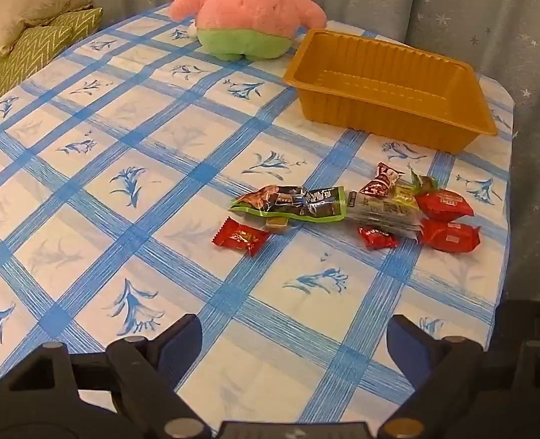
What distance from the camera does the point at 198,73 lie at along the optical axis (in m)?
0.56

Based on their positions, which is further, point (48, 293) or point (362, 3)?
point (362, 3)

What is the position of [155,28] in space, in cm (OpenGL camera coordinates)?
(-24.4, 39.7, -68.5)

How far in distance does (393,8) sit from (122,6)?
37.70 inches

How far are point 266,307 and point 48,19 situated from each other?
1308 mm

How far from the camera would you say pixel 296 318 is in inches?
12.21

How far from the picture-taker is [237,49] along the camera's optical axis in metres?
0.55

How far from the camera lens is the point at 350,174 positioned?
427 mm

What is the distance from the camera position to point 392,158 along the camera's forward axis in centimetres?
44.3

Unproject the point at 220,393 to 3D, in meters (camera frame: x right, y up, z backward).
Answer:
(-0.040, -0.133, -0.266)

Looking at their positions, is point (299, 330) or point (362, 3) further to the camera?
point (362, 3)

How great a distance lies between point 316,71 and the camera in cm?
55.0

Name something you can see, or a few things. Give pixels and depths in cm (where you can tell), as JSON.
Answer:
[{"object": "table", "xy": [103, 193], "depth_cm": 39.6}, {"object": "green pack", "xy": [292, 203], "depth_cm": 35.8}, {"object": "small red sweet", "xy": [242, 238], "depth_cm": 34.3}, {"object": "gold tray", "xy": [466, 122]}, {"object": "pink plush", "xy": [249, 6], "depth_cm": 49.4}]

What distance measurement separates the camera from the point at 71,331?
0.952 ft

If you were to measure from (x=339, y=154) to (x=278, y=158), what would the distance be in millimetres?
75

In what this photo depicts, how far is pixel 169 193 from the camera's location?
0.40 metres

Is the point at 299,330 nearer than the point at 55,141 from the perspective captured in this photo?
Yes

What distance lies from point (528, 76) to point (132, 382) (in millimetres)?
861
